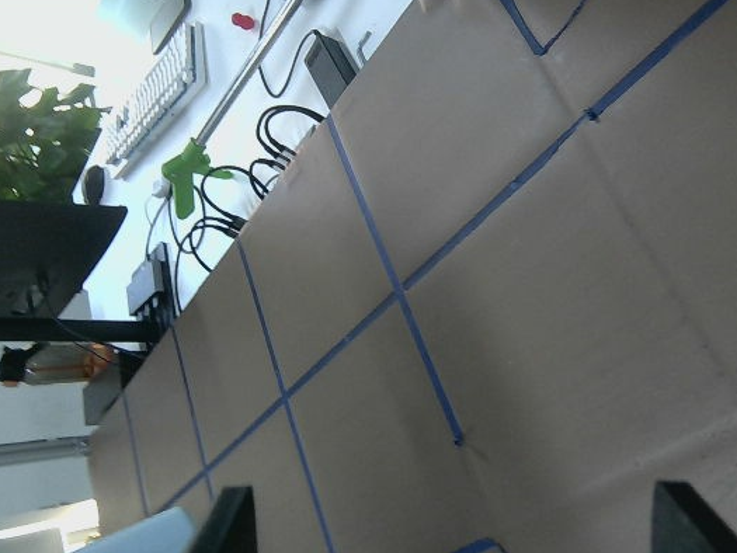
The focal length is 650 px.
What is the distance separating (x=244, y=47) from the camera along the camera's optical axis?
105.0 cm

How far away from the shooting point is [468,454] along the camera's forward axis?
0.572 m

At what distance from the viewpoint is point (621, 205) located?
0.467m

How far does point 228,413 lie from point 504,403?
482 mm

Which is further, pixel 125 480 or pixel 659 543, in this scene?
pixel 125 480

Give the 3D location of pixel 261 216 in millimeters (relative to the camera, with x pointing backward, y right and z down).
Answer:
(-854, -138, -78)

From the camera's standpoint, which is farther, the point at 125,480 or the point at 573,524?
the point at 125,480

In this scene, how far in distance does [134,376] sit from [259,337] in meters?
0.443

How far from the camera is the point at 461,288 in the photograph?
0.585 m

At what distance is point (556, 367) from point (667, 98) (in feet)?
0.701

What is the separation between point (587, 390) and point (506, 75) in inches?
10.71

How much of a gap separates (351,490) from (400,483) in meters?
0.079

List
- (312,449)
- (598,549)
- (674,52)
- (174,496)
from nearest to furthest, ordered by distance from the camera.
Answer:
1. (674,52)
2. (598,549)
3. (312,449)
4. (174,496)

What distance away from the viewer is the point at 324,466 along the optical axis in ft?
2.404

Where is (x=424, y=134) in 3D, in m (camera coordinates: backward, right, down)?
(-0.627, 0.054, -0.138)

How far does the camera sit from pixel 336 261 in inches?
28.70

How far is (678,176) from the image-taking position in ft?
1.429

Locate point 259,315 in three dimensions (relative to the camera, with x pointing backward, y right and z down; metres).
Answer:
(-0.851, -0.141, 0.050)

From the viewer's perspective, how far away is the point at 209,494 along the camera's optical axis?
3.085ft

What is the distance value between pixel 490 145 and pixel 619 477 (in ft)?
0.946

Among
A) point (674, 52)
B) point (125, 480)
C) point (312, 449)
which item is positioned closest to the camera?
point (674, 52)

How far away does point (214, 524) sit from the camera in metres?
0.129

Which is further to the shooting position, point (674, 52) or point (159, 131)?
point (159, 131)
